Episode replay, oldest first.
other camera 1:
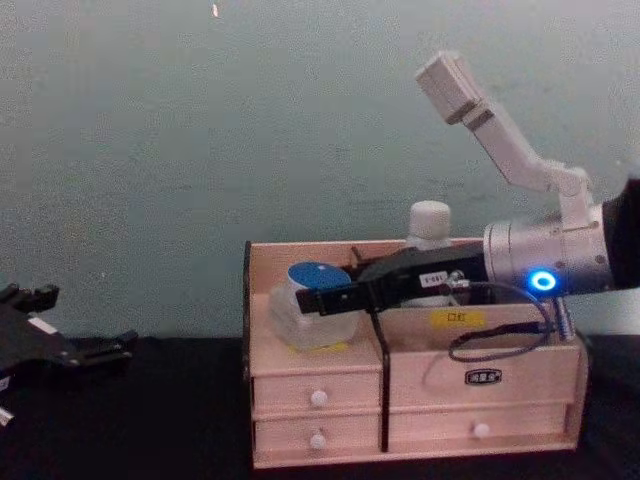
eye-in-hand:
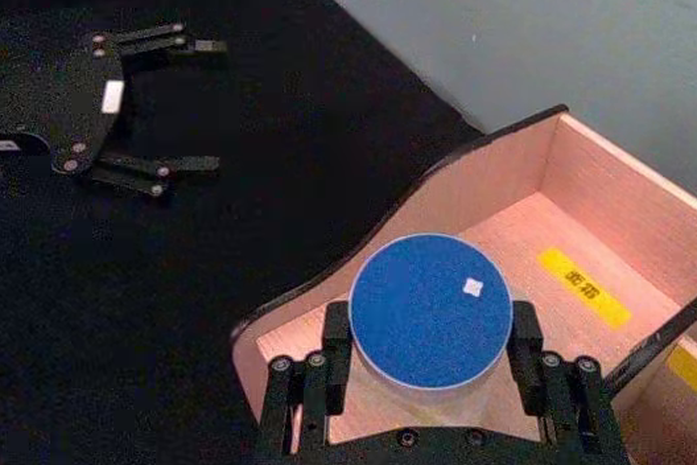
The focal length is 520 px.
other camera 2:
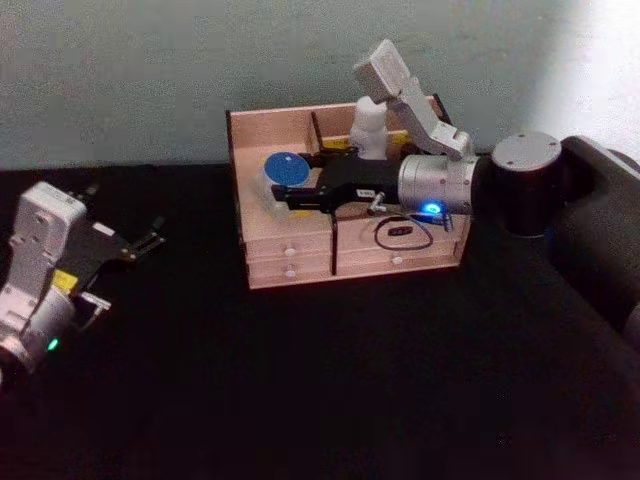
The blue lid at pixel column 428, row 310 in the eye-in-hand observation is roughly 4.7 cm across.
